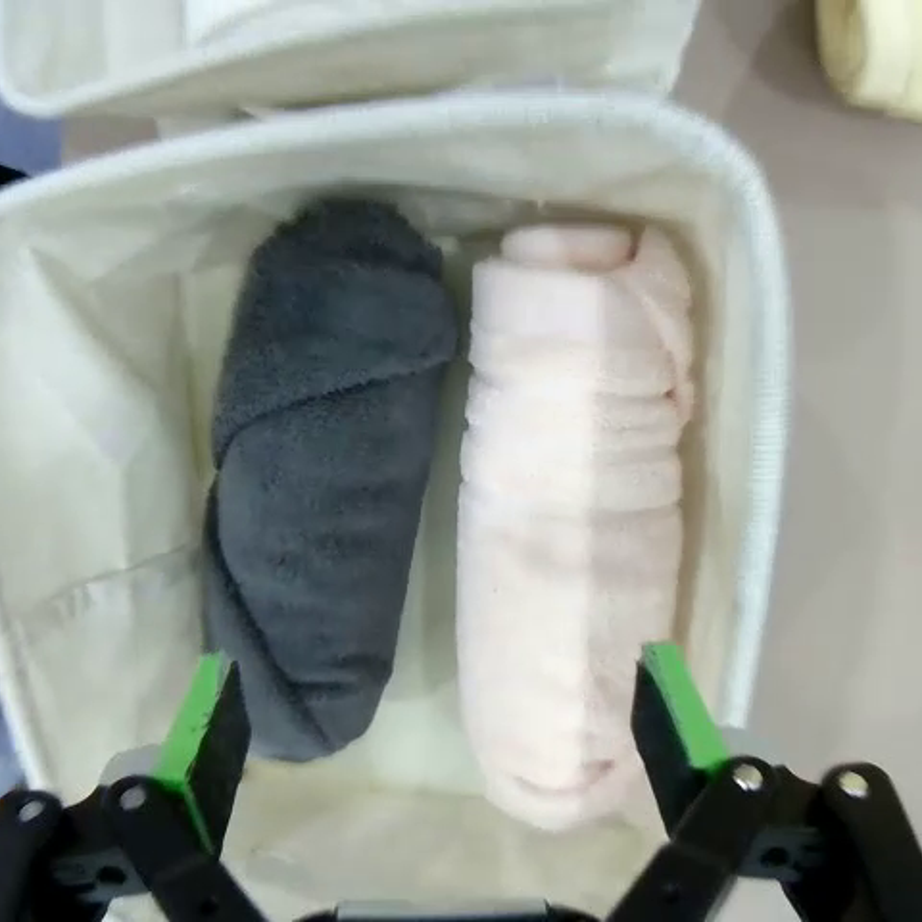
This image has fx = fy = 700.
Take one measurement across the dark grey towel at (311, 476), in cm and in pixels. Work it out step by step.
Physical size ≈ 7.4 cm
Edge pixels: (214, 456), (421, 500)
Size in pixels = √((421 - 214)² + (500 - 456)²) = 212 px
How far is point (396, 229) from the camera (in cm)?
21.2
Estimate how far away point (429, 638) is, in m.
0.30
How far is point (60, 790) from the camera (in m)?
0.21
